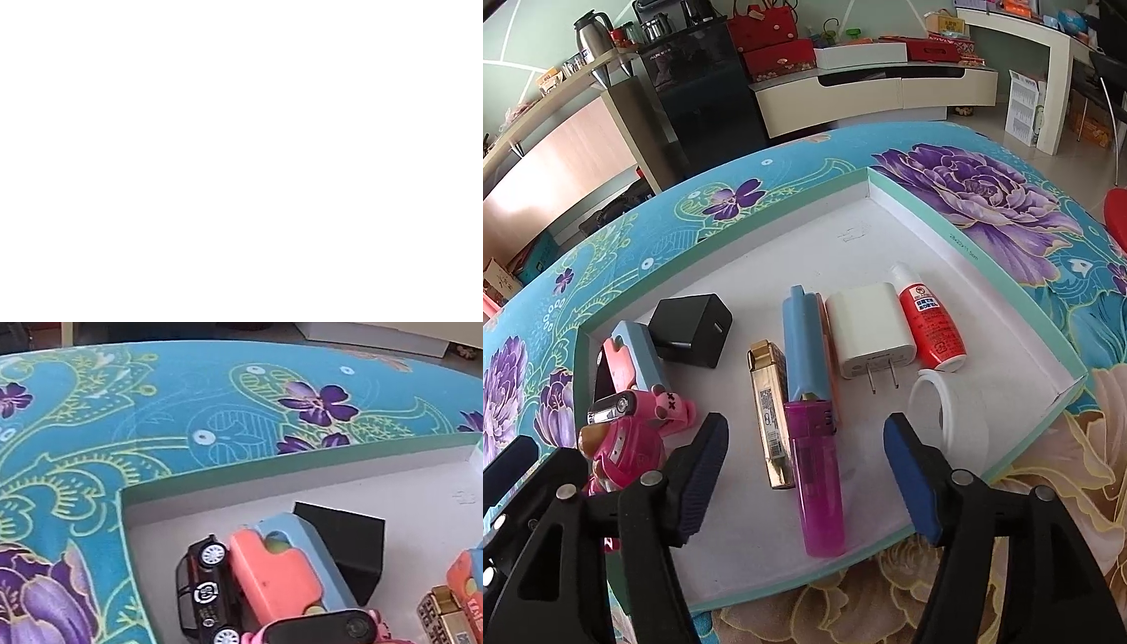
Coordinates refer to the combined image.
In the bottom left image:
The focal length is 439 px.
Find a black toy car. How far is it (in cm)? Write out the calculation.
Pixel: (212, 610)
Opposite edges: (178, 619), (244, 612)
Span in the image = √((244 - 178)² + (619 - 612)²) = 66 px
Actual span ≈ 2.9 cm
Depth = focal length × actual span / span in the image = 439 × 2.9 / 66 = 19.3 cm
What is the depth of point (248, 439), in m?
0.299
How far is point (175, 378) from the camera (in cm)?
32.2
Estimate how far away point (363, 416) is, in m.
0.349
